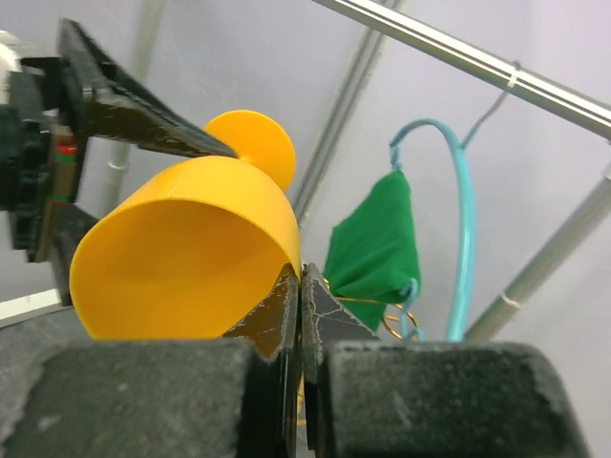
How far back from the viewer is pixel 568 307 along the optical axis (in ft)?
1.558

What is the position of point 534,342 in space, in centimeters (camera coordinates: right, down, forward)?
(31.6, 15.4, 50.9)

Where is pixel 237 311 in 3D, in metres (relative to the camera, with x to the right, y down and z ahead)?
(-0.032, 0.039, 0.177)

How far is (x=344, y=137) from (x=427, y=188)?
22.4 centimetres

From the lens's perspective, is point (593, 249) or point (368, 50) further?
point (368, 50)

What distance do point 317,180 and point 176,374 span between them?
80.2 cm

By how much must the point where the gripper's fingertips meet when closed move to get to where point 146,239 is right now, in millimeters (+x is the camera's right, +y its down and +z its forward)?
(-68, -13, 15)

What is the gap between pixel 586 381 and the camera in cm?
46.6

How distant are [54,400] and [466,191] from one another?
29.9cm

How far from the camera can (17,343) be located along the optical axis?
0.515m

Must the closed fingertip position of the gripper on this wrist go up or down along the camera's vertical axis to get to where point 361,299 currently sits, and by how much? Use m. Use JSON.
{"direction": "down", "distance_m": 0.053}

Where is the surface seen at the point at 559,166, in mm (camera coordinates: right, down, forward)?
(325, -81, 470)

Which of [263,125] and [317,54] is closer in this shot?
[263,125]

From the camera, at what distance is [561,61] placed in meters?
0.462

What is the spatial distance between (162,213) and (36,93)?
0.321ft

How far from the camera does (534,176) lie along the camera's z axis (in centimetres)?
49.4

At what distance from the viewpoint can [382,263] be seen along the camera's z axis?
1.148 ft

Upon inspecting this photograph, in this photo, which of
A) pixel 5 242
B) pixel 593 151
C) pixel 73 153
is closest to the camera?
pixel 73 153

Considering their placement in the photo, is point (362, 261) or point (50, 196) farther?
point (362, 261)

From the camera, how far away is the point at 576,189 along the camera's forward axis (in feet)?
1.503

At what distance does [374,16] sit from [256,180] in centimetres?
24.0

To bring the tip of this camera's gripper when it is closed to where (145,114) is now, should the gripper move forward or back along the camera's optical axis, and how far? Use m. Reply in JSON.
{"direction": "forward", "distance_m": 0.024}

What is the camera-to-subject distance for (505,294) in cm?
34.0

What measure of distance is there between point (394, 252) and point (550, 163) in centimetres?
29.4

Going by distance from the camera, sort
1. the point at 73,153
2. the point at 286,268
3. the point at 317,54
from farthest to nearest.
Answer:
the point at 317,54 > the point at 73,153 > the point at 286,268

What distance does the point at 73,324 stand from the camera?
566 mm

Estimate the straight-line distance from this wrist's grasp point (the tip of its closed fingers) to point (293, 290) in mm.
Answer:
39
